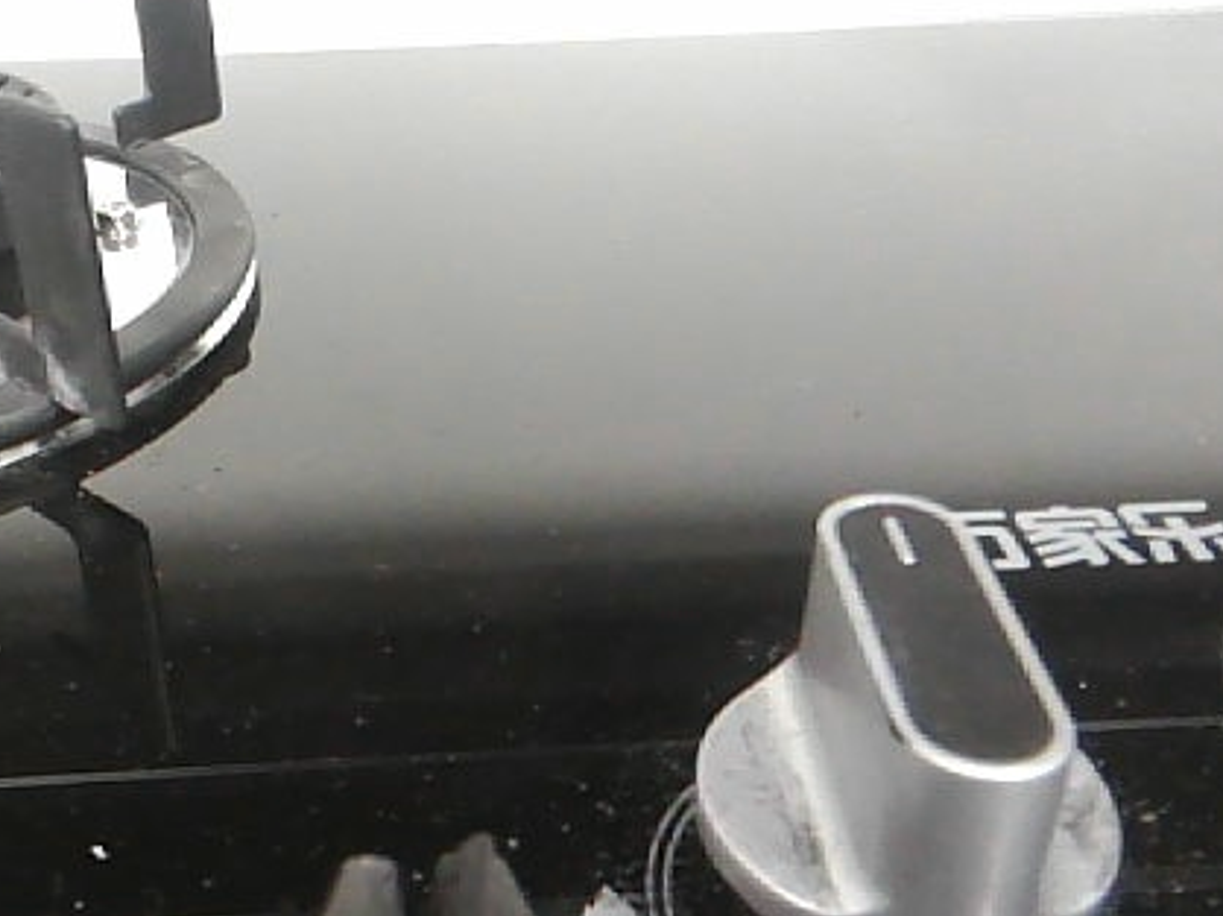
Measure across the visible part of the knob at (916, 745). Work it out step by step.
Physical size ≈ 4.0 cm
Opposite edges: (711, 857), (1045, 676)
Size in pixels = √((1045 − 711)² + (857 − 676)²) = 380 px
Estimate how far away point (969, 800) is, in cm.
12.7
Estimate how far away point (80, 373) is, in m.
0.246
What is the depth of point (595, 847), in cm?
17.6
